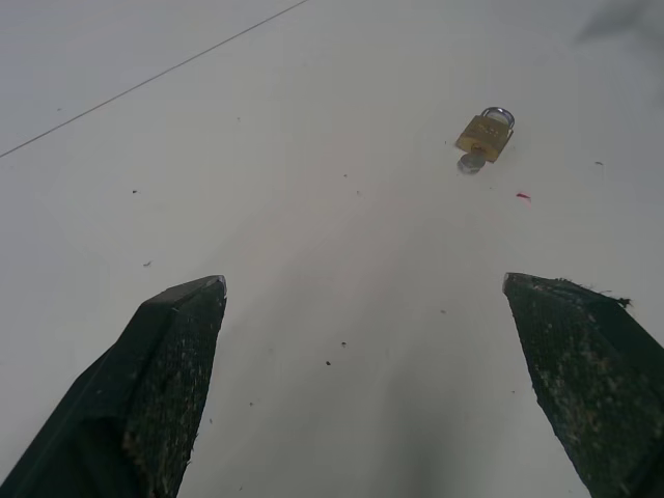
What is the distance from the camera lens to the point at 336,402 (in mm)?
145

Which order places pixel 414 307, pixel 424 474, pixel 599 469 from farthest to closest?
pixel 414 307, pixel 424 474, pixel 599 469

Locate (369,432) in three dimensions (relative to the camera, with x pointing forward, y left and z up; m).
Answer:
(0.141, -0.013, -0.062)

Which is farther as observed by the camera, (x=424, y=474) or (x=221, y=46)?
(x=221, y=46)

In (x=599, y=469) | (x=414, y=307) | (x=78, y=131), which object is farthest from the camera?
(x=78, y=131)

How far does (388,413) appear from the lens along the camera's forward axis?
0.475 feet

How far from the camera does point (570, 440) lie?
0.250ft

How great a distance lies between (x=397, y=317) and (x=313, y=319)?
34 millimetres

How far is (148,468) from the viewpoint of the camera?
6.2 centimetres

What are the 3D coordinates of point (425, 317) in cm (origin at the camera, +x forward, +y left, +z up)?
(16.6, -3.8, -2.7)

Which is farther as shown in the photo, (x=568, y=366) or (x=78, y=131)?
(x=78, y=131)

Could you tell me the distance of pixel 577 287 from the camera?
0.082m

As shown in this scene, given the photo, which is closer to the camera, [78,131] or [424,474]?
[424,474]

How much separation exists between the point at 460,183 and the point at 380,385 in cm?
11.6

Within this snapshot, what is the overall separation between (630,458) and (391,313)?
10.8cm

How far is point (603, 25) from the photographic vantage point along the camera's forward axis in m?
0.316

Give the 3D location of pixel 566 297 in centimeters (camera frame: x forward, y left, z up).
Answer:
(7.8, -4.6, -0.9)

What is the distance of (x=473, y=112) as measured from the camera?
0.243 m

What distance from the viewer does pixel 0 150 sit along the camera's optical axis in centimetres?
21.0

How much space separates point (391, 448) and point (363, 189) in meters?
0.120

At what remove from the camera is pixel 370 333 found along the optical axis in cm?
16.3

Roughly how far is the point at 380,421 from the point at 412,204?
0.343 ft
